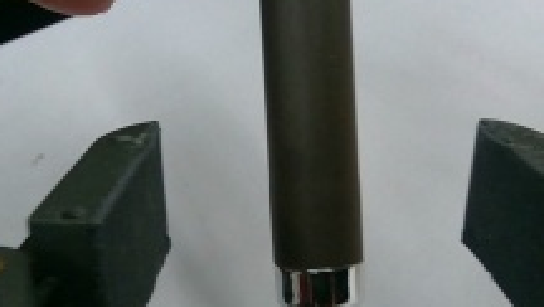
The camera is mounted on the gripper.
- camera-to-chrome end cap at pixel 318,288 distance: 0.11 m.
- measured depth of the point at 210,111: 0.29 m.
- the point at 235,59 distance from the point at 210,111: 0.05 m.
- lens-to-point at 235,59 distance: 0.33 m.
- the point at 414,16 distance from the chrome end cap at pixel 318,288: 0.27 m.
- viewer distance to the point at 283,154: 0.11 m.
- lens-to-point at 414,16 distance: 0.34 m.
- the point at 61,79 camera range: 0.34 m.
